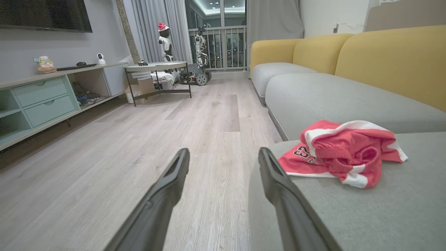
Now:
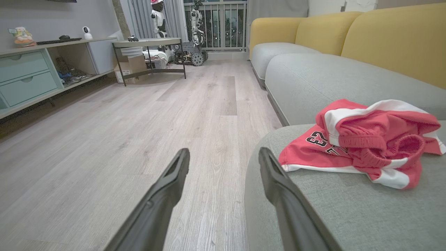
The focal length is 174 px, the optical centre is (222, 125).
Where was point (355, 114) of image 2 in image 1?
[326, 133]
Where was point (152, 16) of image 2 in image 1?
[160, 42]
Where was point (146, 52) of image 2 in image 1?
[154, 74]
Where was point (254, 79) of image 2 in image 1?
[255, 97]
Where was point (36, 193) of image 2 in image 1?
[59, 206]
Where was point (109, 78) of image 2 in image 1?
[120, 99]
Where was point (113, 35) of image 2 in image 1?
[124, 60]
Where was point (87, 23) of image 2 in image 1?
[101, 50]
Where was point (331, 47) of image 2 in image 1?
[326, 67]
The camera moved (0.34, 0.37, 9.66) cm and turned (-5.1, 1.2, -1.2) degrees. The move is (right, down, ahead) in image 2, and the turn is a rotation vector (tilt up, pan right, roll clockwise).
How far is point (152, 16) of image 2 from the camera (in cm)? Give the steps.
In image 1: (160, 42)
Lens distortion: small
Corrected for the turn = (160, 42) rotated by (5.1, -1.2, 1.2) degrees = (155, 20)
Disparity in y = 20 − 16 = 4 px, too small to triangulate
Depth ≈ 277.2 cm
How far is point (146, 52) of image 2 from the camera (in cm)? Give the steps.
In image 1: (154, 74)
Lens distortion: small
Corrected for the turn = (154, 74) rotated by (5.1, -1.2, 1.2) degrees = (149, 55)
Disparity in x = 149 − 146 = 3 px, too small to triangulate
Depth ≈ 236.0 cm
